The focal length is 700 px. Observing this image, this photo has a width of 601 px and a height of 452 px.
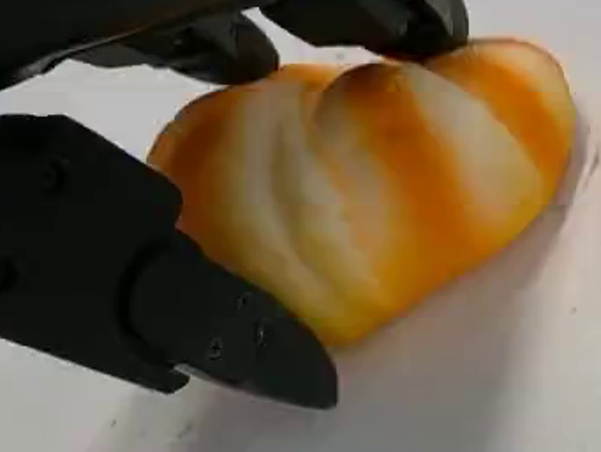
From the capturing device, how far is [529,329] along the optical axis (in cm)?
14.0

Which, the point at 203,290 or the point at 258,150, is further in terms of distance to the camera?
the point at 258,150

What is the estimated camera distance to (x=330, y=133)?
0.462 feet

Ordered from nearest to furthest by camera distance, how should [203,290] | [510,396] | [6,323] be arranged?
[6,323]
[203,290]
[510,396]

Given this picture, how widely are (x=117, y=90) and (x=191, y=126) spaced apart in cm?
20.5

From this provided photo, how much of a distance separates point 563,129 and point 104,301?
0.358 ft

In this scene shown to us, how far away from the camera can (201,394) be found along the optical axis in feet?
0.568

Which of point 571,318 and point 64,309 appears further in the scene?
point 571,318

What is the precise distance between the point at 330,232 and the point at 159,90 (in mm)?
195

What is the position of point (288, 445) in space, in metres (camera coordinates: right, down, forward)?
(-0.002, 0.046, 0.151)

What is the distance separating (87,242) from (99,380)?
11.2cm

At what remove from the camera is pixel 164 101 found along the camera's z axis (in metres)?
0.299

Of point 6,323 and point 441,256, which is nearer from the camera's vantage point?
point 6,323

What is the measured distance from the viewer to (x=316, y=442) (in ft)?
0.485

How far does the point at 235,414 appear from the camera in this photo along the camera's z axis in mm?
164

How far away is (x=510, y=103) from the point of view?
147mm

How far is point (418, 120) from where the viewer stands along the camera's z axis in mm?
140

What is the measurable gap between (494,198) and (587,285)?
2.5 centimetres

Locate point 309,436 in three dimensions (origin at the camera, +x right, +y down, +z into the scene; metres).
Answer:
(0.002, 0.044, 0.150)

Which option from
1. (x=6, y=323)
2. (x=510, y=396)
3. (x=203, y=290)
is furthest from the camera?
(x=510, y=396)

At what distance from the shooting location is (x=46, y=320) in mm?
91

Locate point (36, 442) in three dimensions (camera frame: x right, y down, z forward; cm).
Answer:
(-6.9, 5.6, 19.0)

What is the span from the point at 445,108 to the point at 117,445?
11.2 cm
